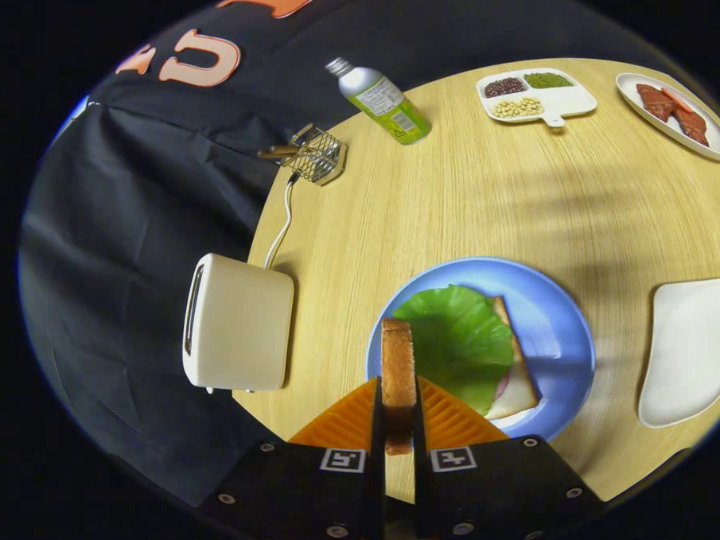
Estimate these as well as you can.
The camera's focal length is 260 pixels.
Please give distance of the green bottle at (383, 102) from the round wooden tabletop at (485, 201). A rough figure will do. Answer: 21 cm
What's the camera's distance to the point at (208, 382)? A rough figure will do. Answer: 30 cm
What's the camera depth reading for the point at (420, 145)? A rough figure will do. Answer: 36 cm
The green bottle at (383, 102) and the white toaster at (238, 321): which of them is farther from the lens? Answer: the white toaster
